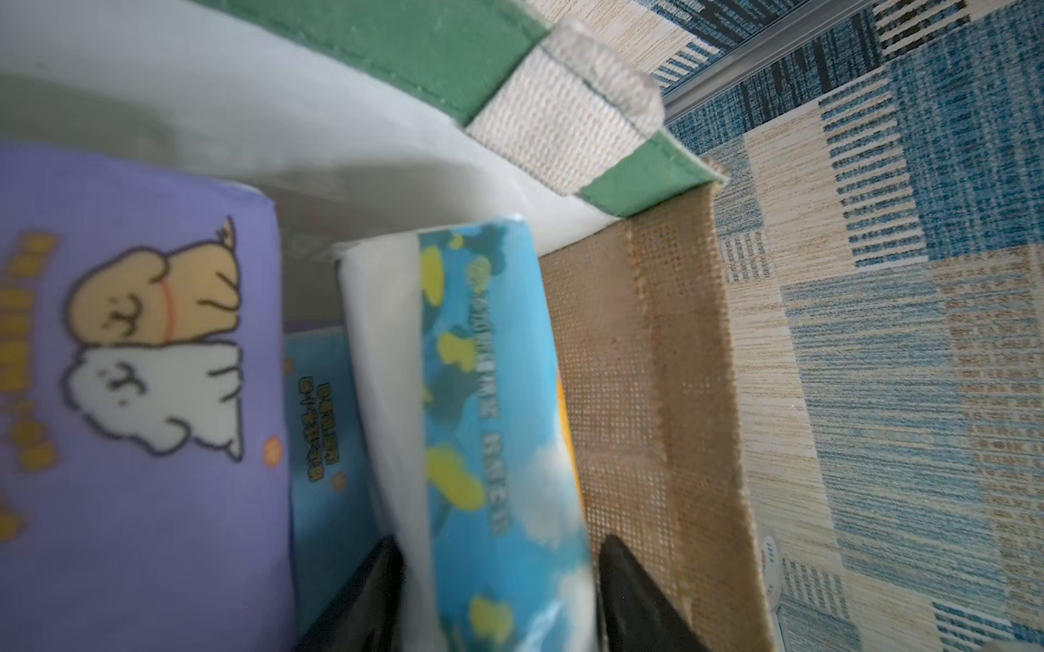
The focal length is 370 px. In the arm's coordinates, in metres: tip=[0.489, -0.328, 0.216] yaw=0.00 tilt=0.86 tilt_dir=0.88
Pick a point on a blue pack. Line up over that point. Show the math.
Blue pack: pixel (497, 423)
Going straight down, the gripper lands at: (505, 523)
Gap right in the picture ≈ -0.015 m
Gap up in the picture ≈ 0.026 m
Picture right, in the arm's axes = (cos(yaw), sin(yaw)) = (cos(0.00), sin(0.00)) = (1.000, 0.000)
Picture up, in the arm's axes = (-sin(yaw), cos(yaw)) = (0.000, 1.000)
Move = gap right × picture right + gap up × picture up = -0.015 × (1.000, 0.000) + 0.026 × (0.000, 1.000) = (-0.015, 0.026) m
New position = tip + move = (0.489, -0.328) + (-0.015, 0.026) = (0.474, -0.302) m
Distance to move = √((-0.015)² + 0.026²) = 0.030 m
Lined up already (within 0.02 m)? 0.030 ≥ 0.02, so no
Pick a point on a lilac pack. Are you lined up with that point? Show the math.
Lilac pack: pixel (142, 367)
Going straight down, the gripper lands at: (505, 523)
Gap right in the picture ≈ -0.072 m
Gap up in the picture ≈ 0.037 m
Picture right, in the arm's axes = (cos(yaw), sin(yaw)) = (cos(0.00), sin(0.00)) = (1.000, 0.000)
Picture up, in the arm's axes = (-sin(yaw), cos(yaw)) = (0.000, 1.000)
Move = gap right × picture right + gap up × picture up = -0.072 × (1.000, 0.000) + 0.037 × (0.000, 1.000) = (-0.072, 0.037) m
New position = tip + move = (0.489, -0.328) + (-0.072, 0.037) = (0.417, -0.291) m
Distance to move = √((-0.072)² + 0.037²) = 0.081 m
Lined up (within 0.02 m)? 0.081 ≥ 0.02, so no
